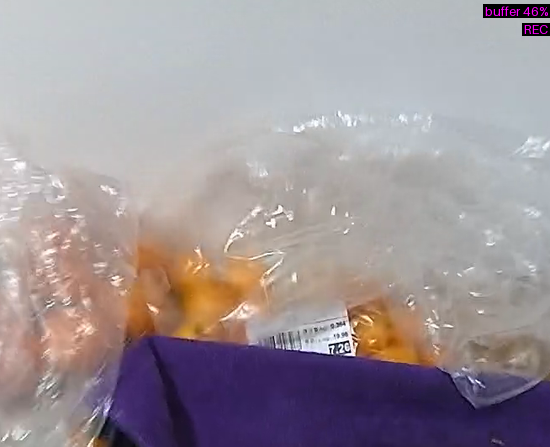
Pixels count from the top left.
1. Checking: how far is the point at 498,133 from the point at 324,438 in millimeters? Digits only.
195
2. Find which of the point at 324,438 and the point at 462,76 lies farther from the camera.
point at 462,76
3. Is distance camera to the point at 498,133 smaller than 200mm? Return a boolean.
false
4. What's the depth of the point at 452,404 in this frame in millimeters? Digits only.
258
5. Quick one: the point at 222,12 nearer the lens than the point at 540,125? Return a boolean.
true
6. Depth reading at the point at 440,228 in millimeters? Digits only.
301
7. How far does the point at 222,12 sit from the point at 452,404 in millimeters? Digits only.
254
